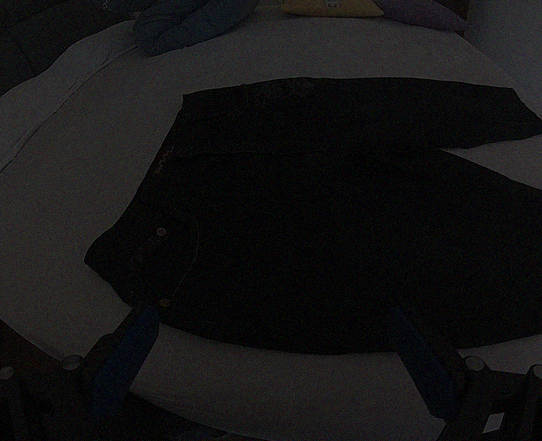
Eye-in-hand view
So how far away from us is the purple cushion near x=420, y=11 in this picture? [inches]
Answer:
Relative to the camera, the purple cushion near x=420, y=11 sits at a depth of 31.4 in.
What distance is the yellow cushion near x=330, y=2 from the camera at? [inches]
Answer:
The distance between the lens and the yellow cushion near x=330, y=2 is 33.0 in.
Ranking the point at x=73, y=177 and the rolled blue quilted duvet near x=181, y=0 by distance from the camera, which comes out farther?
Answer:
Seen from the camera, of the point at x=73, y=177 and the rolled blue quilted duvet near x=181, y=0 the further one is the rolled blue quilted duvet near x=181, y=0.
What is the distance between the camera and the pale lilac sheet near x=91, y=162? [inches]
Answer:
The distance from the camera to the pale lilac sheet near x=91, y=162 comes out to 16.5 in.
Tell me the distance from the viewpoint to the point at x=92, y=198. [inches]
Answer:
The point at x=92, y=198 is at a depth of 14.2 in.
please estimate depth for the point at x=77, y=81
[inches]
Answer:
The distance from the camera to the point at x=77, y=81 comes out to 29.7 in.
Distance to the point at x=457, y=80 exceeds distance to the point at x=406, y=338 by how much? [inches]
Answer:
The front-to-back separation from the point at x=406, y=338 back to the point at x=457, y=80 is 16.0 in.
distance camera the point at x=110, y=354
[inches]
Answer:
The point at x=110, y=354 is at a depth of 3.0 in.
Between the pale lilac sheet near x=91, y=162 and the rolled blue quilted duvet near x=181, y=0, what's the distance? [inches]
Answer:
The rolled blue quilted duvet near x=181, y=0 lies at a distance from the pale lilac sheet near x=91, y=162 of about 28.4 in.
